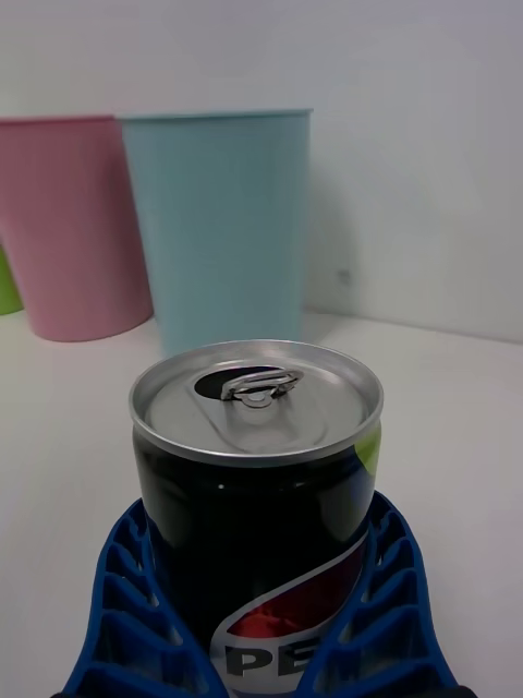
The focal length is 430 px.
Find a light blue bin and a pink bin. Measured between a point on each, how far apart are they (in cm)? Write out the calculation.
Light blue bin: pixel (218, 229), depth: about 33.2 cm
Pink bin: pixel (71, 218), depth: about 41.5 cm
Offset across the image: about 15.5 cm
Depth offset = 41.5 - 33.2 = 8.3 cm
Total distance = sqrt(offset across the image^2 + depth offset^2) = sqrt(15.5^2 + 8.3^2) = 17.6 cm
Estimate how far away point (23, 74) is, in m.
0.541
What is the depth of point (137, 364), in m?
0.430
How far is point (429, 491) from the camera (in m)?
0.279
